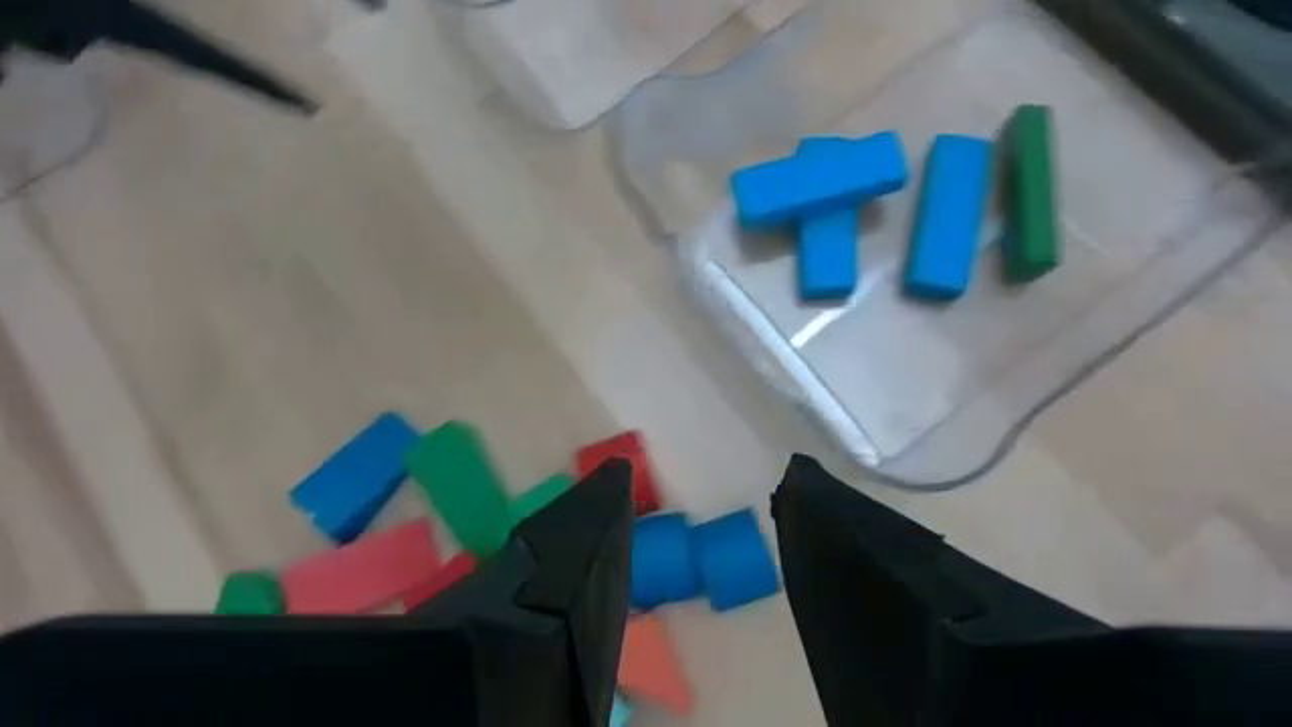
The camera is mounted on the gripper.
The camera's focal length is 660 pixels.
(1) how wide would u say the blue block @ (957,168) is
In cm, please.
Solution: Close to 2.8 cm.
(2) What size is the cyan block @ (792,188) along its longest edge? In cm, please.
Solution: 7.8 cm or so.
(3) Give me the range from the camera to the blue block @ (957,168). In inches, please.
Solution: The blue block @ (957,168) sits about 11.7 in away.
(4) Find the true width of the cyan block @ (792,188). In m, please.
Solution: The cyan block @ (792,188): about 0.025 m.
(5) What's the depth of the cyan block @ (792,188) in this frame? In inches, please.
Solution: It's 11.4 in away.
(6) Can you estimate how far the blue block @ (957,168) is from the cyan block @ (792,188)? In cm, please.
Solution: I'd say 7.8 cm.
